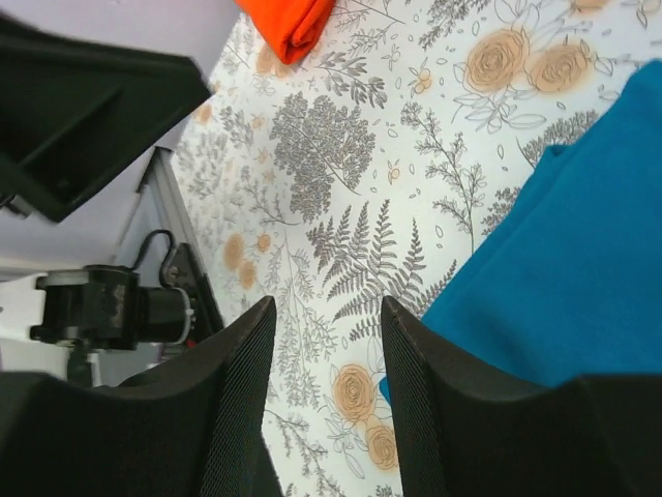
How far forward, along the gripper's axis, is the teal cloth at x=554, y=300 from the tips of the jaws? 0.9 inches
The teal cloth, left or right of the fingertips, and how much? right: 4.1 inches
